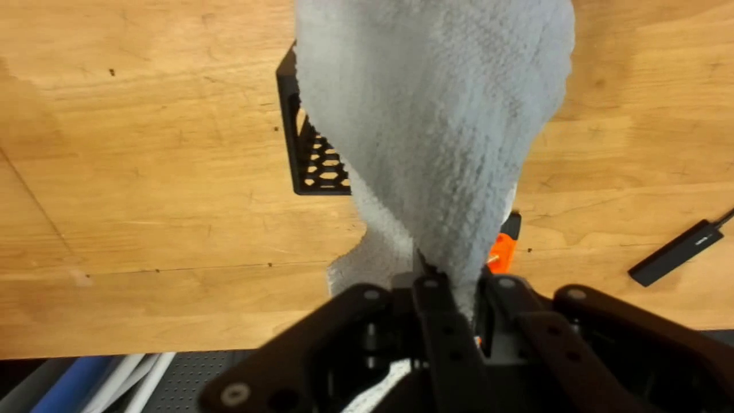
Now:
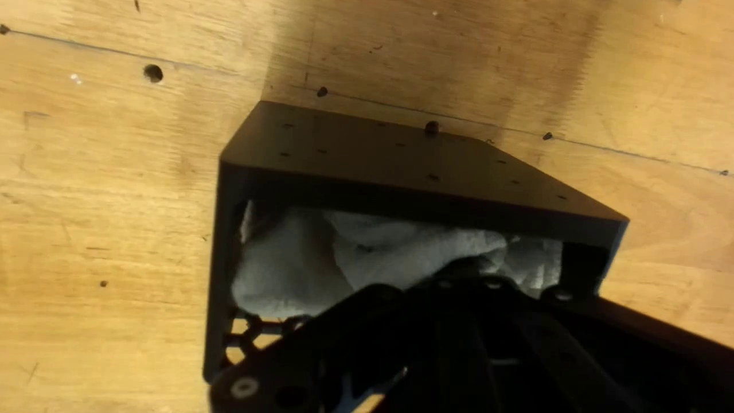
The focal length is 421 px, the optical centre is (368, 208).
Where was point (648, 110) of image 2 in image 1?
out of view
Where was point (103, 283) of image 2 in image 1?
[276, 128]
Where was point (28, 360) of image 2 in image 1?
[246, 189]
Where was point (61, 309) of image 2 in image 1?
[255, 151]
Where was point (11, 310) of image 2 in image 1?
[228, 156]
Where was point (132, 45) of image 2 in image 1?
out of view
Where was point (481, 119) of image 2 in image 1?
out of view
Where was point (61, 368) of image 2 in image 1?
[265, 192]
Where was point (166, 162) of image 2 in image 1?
[293, 28]
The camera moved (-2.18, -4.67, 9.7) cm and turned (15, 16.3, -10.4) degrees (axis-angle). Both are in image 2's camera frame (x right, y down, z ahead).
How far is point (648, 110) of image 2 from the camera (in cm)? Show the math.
Match in image 1: out of view, so can't triangulate
Estimated depth ≈ 27.4 cm
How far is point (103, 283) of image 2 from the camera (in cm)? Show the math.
Match in image 1: (276, 128)
Lens distortion: small
Corrected for the turn = (276, 128) rotated by (-15, -16.3, 10.4) degrees = (150, 209)
Disparity in y = 209 - 283 = -74 px
Pixels from centre = 209 - 208 = 1 px
Depth = (focal length × move down - pixels from centre × move ahead) / disparity = (421 × (-4.67) - 1 × 9.7) / (-74) = (-1966.07 - 9.7) / (-74) = -1975.77 / (-74) = 26.7 cm
